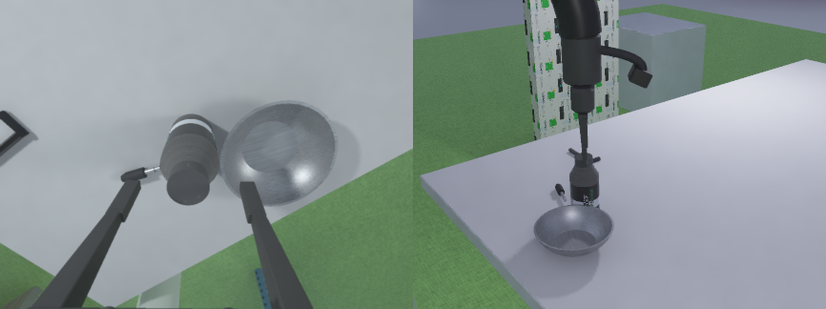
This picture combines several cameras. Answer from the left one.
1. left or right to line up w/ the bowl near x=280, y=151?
right
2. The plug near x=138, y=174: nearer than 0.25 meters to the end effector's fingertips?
yes
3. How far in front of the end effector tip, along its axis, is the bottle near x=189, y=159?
about 1.6 centimeters
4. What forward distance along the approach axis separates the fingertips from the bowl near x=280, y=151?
about 10.9 centimeters
